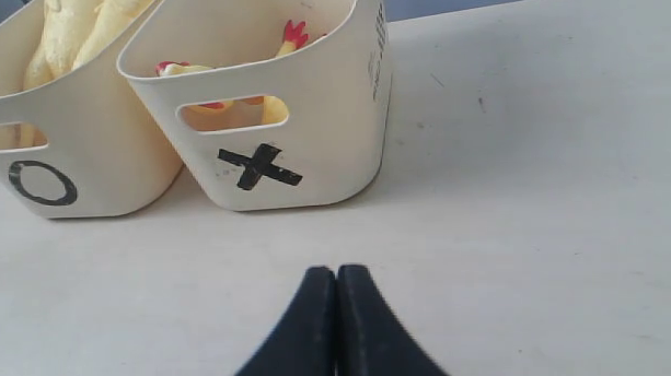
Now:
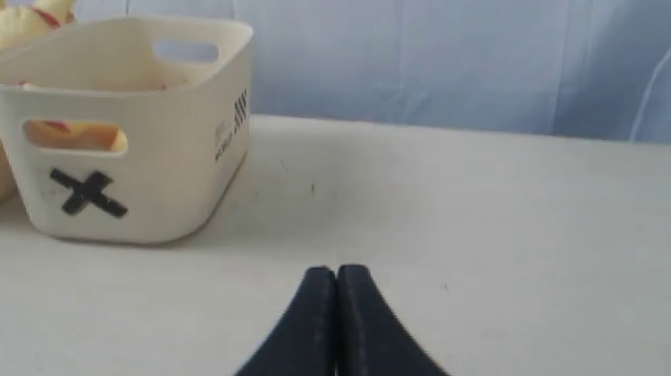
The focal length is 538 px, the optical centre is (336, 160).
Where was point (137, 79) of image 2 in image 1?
[260, 19]
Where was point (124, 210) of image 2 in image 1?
[298, 177]
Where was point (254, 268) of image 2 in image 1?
[447, 212]
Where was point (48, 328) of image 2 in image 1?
[263, 311]
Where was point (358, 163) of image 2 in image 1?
[524, 57]
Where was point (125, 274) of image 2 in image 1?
[316, 241]
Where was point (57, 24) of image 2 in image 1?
out of view
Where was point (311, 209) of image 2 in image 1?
[487, 127]
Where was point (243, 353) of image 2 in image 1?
[469, 317]
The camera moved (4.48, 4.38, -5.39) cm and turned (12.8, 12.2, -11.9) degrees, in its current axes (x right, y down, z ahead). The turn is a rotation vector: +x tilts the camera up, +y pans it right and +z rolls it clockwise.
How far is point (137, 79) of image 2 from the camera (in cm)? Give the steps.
In image 1: (260, 19)
Lens distortion: small
Corrected for the turn = (260, 19) rotated by (-12.8, -12.2, 11.9) degrees = (163, 113)
Disparity in y = 113 - 79 = 34 px
Pixels from centre = 113 - 160 = -47 px
Depth = (focal length × move down - pixels from centre × move ahead) / disparity = (538 × 4.38 - (-47) × (-5.39)) / 34 = (2356.44 - 253.33) / 34 = 2103.11 / 34 = 61.9 cm
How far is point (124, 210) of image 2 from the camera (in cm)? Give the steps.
In image 1: (298, 177)
Lens distortion: small
Corrected for the turn = (298, 177) rotated by (-12.8, -12.2, 11.9) degrees = (160, 282)
Disparity in y = 282 - 210 = 72 px
Pixels from centre = 282 - 160 = 122 px
Depth = (focal length × move down - pixels from centre × move ahead) / disparity = (538 × 4.38 - 122 × (-5.39)) / 72 = (2356.44 - (-657.58)) / 72 = 3014.02 / 72 = 41.9 cm
